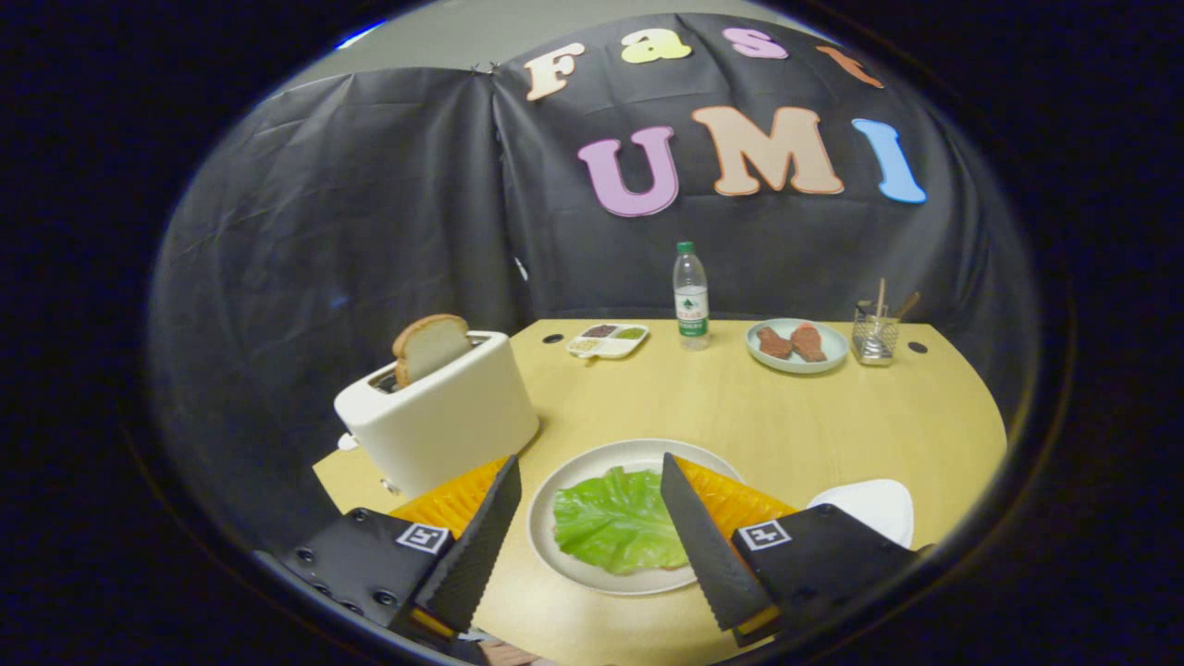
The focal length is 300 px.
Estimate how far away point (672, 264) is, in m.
0.884
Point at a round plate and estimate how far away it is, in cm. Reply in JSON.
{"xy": [635, 454], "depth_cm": 32.7}
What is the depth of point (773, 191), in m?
0.618
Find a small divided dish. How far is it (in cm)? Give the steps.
Pixel: (606, 340)
Opposite edges: (571, 340), (642, 340)
Apparent span = 642 − 571 = 71 px
True span ≈ 16.7 cm
Depth = focal length × true span / apparent span = 300 × 16.7 / 71 = 70.6 cm
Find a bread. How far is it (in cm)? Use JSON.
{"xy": [429, 345], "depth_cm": 25.3}
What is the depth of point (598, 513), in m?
0.235
